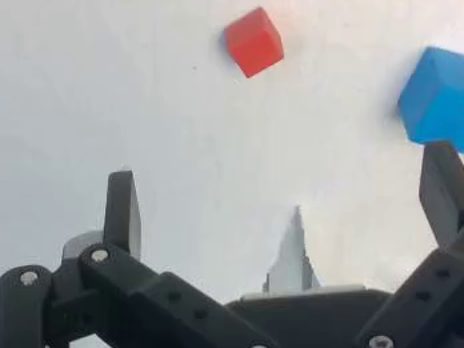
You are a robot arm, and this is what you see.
[request] If I drag the big blue cube seen at column 452, row 98 straight away from the small red cube seen at column 255, row 42, which way does it move in the image, left or right?
(A) right (B) left
[reply] A
[request] Which direction should a lid resting on the small red cube seen at column 255, row 42 be shifted in the image to cover the big blue cube seen at column 452, row 98 instead, left or right?
(A) left (B) right
[reply] B
